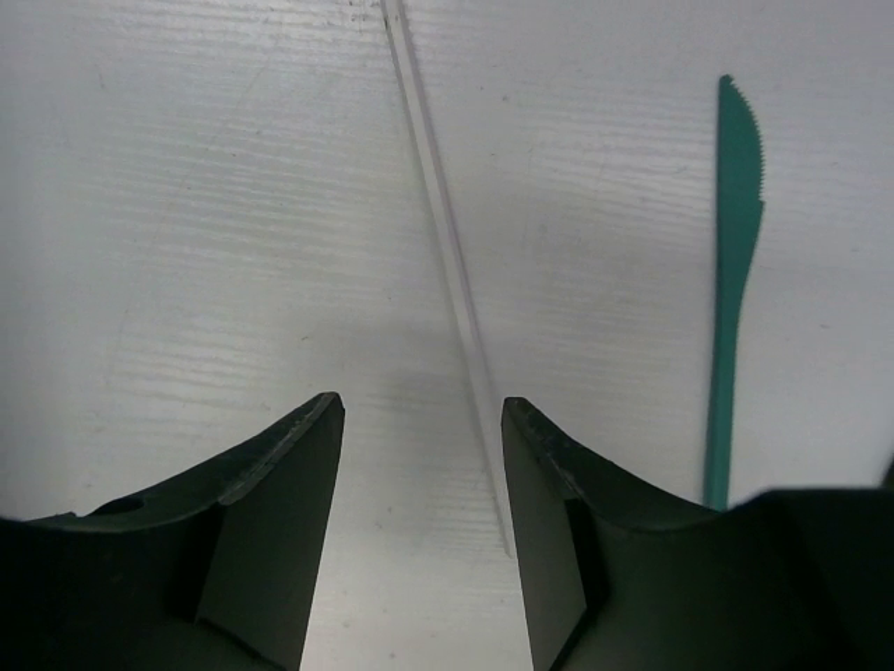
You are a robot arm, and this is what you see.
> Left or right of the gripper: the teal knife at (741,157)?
Right
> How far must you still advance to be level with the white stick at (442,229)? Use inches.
1.9 inches
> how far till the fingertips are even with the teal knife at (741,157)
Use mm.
61 millimeters
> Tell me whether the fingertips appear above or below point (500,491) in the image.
Above
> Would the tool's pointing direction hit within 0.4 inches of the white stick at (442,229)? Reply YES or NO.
NO
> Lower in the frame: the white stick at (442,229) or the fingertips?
The fingertips
